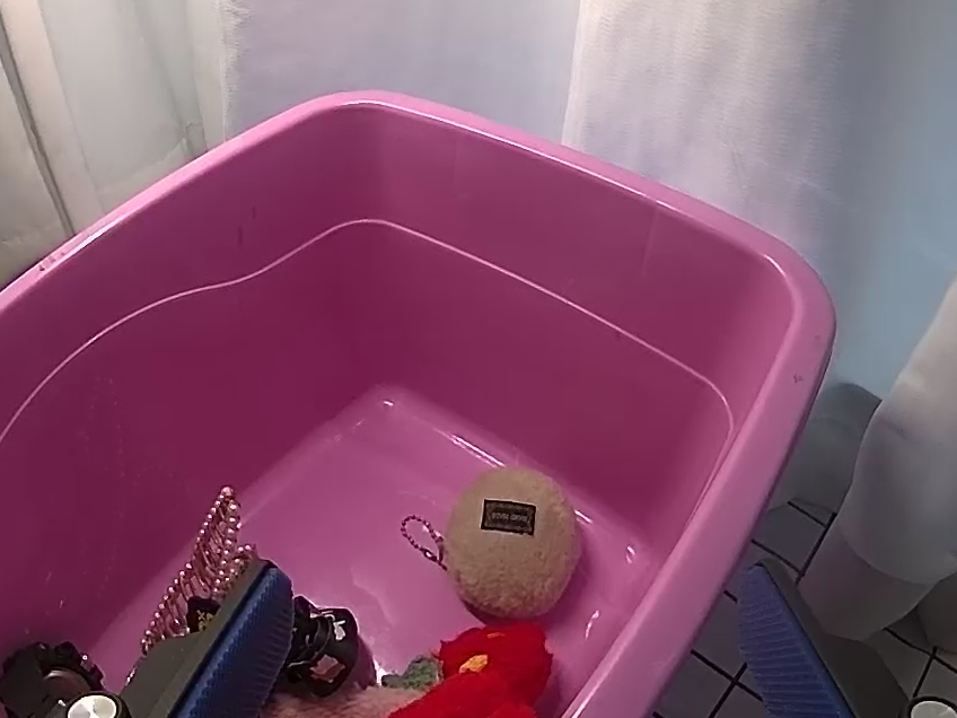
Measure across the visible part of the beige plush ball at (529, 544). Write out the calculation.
Real span ≈ 6.8 cm
Edge pixels: (444, 544), (581, 544)
Span in the image = 581 − 444 = 137 px
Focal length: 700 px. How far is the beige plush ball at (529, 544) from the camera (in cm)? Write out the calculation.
Distance from the camera = focal length × real span ÷ span in the image = 700 × 6.8 ÷ 137 = 34.7 cm
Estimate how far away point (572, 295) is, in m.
0.302
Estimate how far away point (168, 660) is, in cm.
8.2
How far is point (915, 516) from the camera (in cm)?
26.4
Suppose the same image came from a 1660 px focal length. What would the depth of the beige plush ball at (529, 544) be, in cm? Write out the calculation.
Distance from the camera = focal length × real span ÷ span in the image = 1660 × 6.8 ÷ 137 = 82.4 cm
